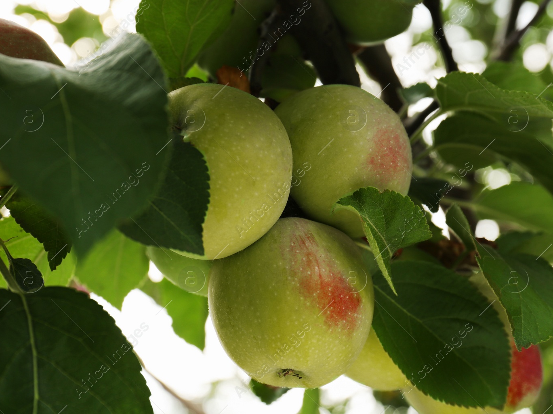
Question: Depth estimate for the thin twig at (x=440, y=31), please. Roughly is fine.
Answer: 44 cm.

Question: How far is the green leaf at (x=79, y=133) from the point at (x=541, y=242)? Roughly is fine.
Answer: 29 cm.

Question: Now find how far the unripe apple at (x=235, y=162) is from the thin twig at (x=440, y=31). Roughly is fine.
Answer: 22 cm.

Question: Is the green leaf at (x=79, y=133) farther from the camera than the unripe apple at (x=235, y=162)?
Answer: No.

